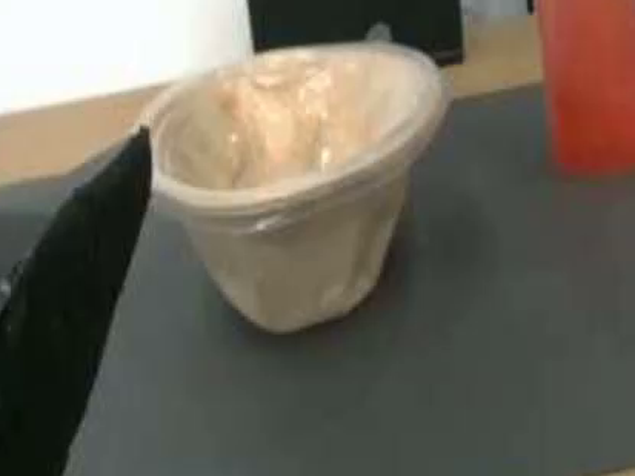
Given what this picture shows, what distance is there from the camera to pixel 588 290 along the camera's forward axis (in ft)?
1.068

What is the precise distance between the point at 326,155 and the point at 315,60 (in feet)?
0.173

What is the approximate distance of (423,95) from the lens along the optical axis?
0.340 metres

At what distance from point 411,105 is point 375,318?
8.4cm

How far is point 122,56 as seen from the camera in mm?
840

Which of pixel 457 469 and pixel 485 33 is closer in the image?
pixel 457 469

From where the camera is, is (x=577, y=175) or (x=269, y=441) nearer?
(x=269, y=441)

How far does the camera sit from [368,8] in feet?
2.204

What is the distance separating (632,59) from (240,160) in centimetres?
22.1

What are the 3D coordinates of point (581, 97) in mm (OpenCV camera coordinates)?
(148, -59, 404)

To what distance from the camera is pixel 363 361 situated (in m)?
0.316

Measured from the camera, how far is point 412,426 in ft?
0.910

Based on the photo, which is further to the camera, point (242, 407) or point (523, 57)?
point (523, 57)

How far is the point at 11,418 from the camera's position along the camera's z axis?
8.9cm

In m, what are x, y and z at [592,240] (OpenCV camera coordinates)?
(0.137, 0.001, 0.362)

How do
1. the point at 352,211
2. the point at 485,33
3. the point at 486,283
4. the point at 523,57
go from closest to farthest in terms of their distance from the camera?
the point at 352,211, the point at 486,283, the point at 523,57, the point at 485,33

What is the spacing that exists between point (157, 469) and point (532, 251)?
193 millimetres

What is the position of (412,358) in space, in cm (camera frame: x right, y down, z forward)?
(4.0, 3.7, 31.1)

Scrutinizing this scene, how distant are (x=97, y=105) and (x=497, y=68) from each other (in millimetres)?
426

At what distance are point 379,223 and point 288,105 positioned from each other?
0.140m

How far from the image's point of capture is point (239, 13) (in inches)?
32.59

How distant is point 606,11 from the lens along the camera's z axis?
0.383m

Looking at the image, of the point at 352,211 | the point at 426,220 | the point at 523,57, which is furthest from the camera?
the point at 523,57
